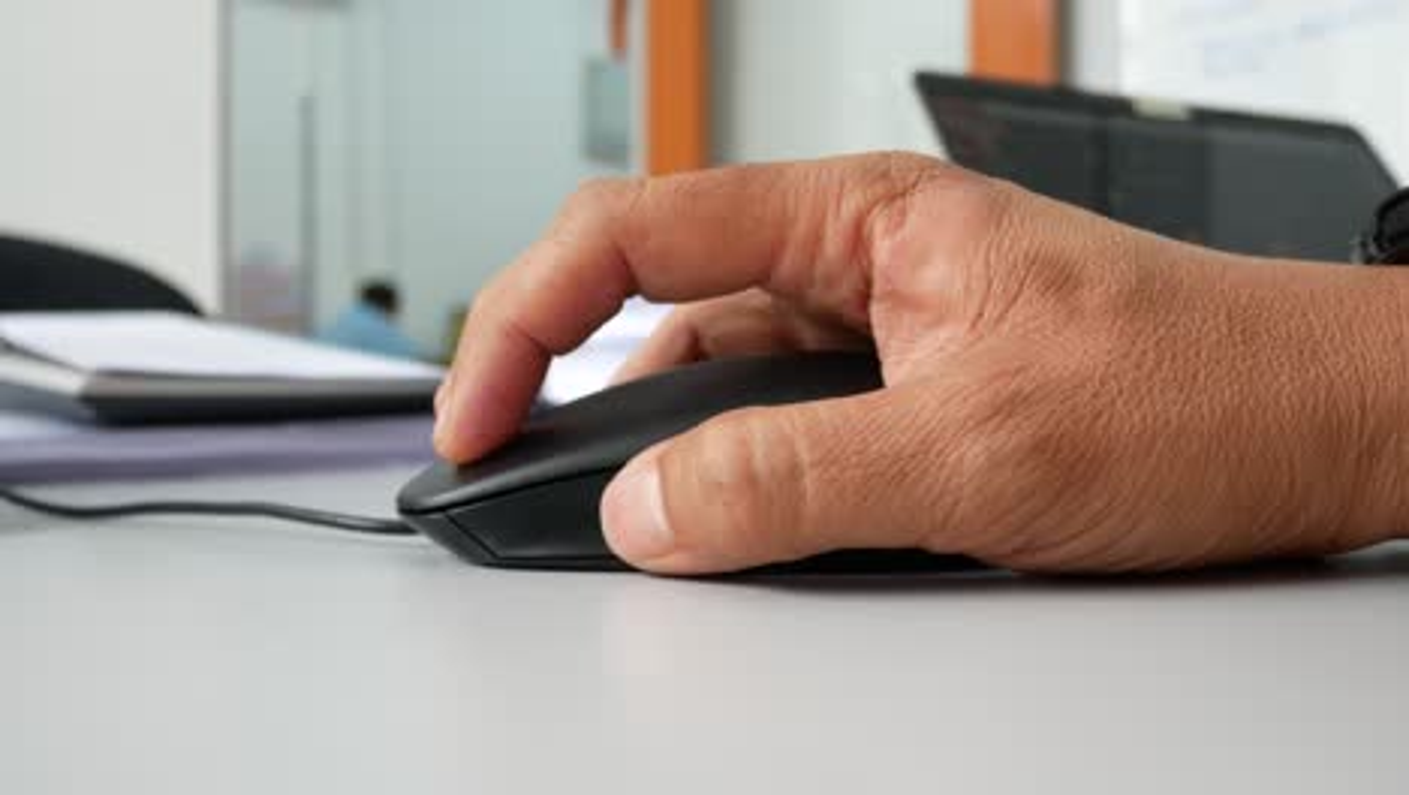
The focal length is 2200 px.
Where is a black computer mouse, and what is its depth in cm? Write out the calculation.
Location: (597, 444)
Endpoints: (404, 516), (880, 383)
Apparent span = √((880 − 404)² + (516 − 383)²) = 494 px
Physical span ≈ 8.3 cm
Distance from the camera = focal length × physical span ÷ apparent span = 2200 × 8.3 ÷ 494 = 37.0 cm
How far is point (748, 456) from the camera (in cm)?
33.3
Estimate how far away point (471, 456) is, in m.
0.382
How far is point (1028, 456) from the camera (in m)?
0.337
